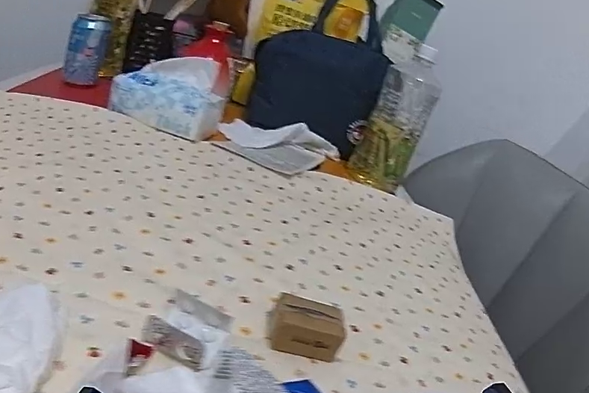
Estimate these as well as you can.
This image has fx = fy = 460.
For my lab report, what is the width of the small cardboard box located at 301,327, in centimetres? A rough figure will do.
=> 5 centimetres
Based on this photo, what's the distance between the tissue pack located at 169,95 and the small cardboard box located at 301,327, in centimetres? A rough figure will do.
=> 39 centimetres
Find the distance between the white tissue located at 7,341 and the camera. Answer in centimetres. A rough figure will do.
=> 20 centimetres
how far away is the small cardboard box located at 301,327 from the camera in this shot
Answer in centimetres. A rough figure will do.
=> 29 centimetres
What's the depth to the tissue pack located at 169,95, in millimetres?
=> 542 millimetres
